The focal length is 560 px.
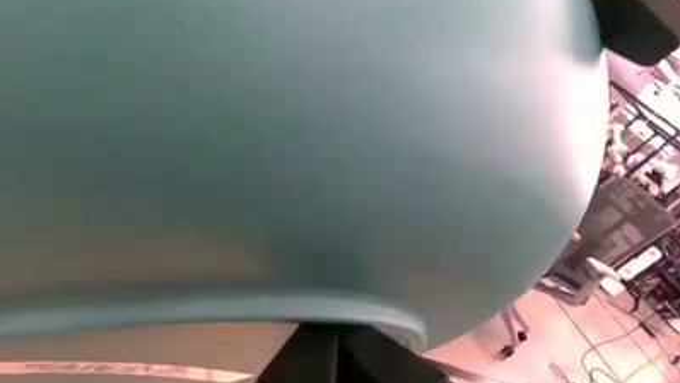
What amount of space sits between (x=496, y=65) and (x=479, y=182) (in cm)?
1.9

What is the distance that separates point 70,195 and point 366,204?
0.151 feet

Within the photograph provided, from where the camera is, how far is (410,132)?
9.0cm

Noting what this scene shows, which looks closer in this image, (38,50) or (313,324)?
(38,50)

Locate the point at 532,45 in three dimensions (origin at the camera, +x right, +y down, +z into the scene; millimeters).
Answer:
(30, -23, 95)

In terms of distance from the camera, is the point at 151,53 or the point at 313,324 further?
the point at 313,324

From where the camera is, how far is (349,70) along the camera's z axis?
0.083m

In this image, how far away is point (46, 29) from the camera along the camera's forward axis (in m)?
0.067

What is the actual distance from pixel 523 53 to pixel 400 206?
3.1cm

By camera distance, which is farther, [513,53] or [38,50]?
[513,53]

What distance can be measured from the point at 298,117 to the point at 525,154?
4.3cm

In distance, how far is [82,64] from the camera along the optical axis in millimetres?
69

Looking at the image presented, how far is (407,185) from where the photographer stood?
9.3cm

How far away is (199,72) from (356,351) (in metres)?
0.047

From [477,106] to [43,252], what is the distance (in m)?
0.072

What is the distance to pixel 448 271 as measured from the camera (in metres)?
0.108

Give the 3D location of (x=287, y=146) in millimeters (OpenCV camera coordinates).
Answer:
(-8, -7, 84)

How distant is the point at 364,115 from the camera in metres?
0.086

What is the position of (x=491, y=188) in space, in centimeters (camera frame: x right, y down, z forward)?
(2.6, 0.0, 10.1)

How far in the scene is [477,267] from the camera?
110 millimetres

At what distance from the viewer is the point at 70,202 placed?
7.7 cm
